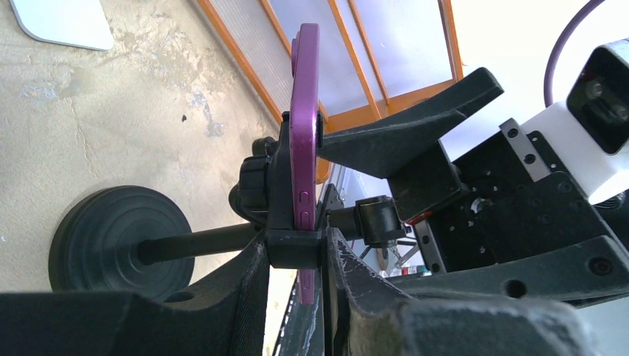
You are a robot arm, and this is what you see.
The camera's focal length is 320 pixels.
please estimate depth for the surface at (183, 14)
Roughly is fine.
37 centimeters.
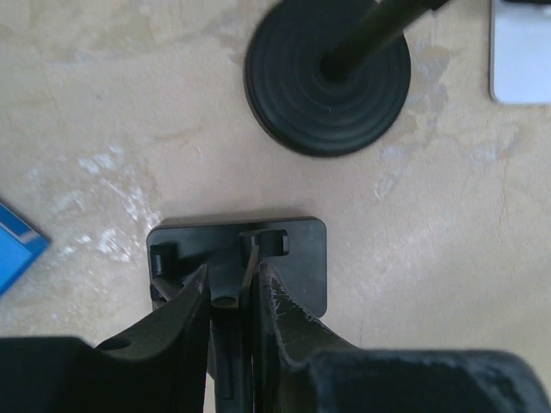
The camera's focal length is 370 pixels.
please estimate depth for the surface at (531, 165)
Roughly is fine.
28 centimeters.
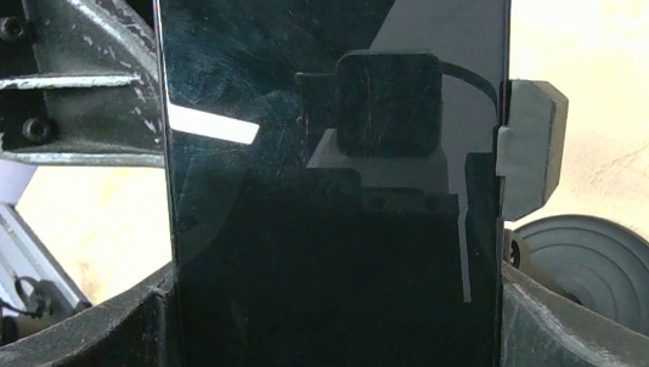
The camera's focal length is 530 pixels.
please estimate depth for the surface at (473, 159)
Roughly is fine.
11 centimeters.
